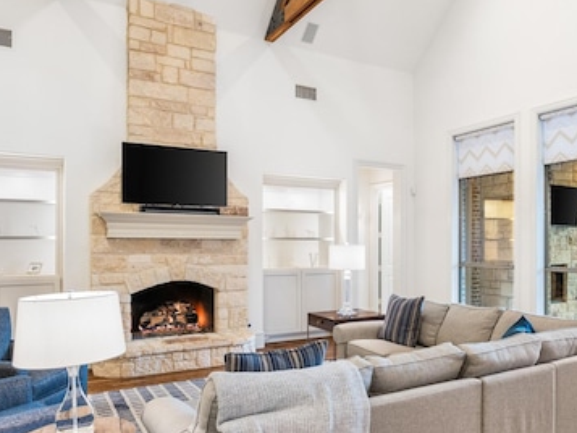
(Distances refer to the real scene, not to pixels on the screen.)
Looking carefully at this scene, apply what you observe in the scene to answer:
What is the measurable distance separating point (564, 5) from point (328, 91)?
294 cm

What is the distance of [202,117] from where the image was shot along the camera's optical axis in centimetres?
608

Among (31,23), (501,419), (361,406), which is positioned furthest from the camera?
(31,23)

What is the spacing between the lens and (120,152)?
5689 millimetres

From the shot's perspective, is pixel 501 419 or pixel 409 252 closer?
pixel 501 419

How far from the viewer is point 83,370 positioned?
336 cm

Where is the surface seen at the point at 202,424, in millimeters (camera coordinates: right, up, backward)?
(-311, -767, -1858)

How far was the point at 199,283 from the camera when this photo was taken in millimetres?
6013

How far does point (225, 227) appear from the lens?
595 centimetres

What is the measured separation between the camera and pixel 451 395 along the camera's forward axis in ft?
6.93

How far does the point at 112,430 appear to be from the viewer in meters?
2.09

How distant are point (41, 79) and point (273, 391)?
481 centimetres

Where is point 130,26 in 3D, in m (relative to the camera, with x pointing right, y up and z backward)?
(-1.71, 2.06, -5.77)

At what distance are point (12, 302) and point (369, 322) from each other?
3.67 m

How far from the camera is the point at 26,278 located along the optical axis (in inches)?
214

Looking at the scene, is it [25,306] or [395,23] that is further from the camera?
[395,23]

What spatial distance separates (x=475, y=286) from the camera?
658 centimetres

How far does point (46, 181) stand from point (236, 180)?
83.1 inches

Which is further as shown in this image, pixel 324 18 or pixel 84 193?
pixel 324 18

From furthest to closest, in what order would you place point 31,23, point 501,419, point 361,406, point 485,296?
point 485,296 → point 31,23 → point 501,419 → point 361,406

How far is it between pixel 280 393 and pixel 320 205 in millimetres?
5653

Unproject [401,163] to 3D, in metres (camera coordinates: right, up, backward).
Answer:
(1.68, 0.77, -7.38)

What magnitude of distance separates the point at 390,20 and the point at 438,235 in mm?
2984
